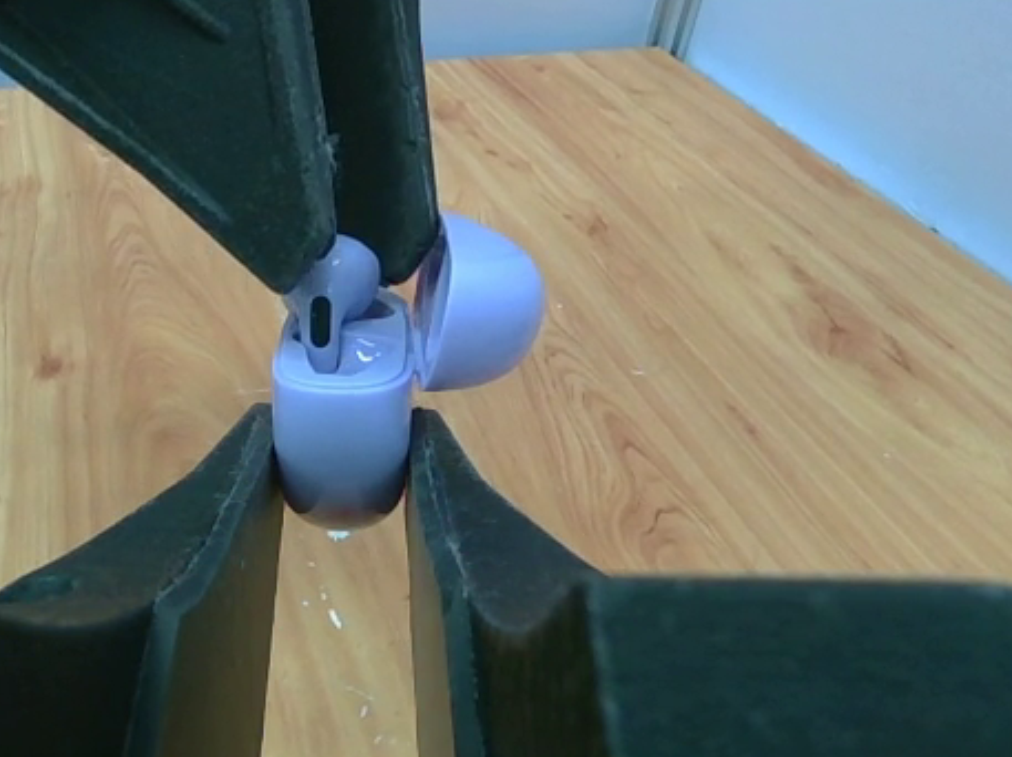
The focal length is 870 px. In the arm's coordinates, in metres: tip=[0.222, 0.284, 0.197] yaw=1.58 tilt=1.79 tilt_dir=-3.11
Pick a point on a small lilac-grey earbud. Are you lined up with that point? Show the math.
Small lilac-grey earbud: at (348, 364)
Where the gripper would land if lowered straight down: (346, 428)
Gap right in the image ≈ -0.001 m
Gap up in the image ≈ -0.014 m (as if seen from straight overhead; perspective puts the point's pixel above the landing spot)
Image right, in the arm's axes = (cos(yaw), sin(yaw)) = (cos(1.58), sin(1.58)) = (-0.009, 1.000)
Image up, in the arm's axes = (-sin(yaw), cos(yaw)) = (-1.000, -0.009)
Move = gap right · image right + gap up · image up = -0.001 · (-0.009, 1.000) + (-0.014) · (-1.000, -0.009) = (0.014, -0.001) m
Goal = tip + move = (0.222, 0.284) + (0.014, -0.001) = (0.236, 0.283) m
Length of the move = √(0.014² + (-0.001)²) = 0.014 m
Lined up (within 0.02 m)? 0.014 < 0.02, so yes
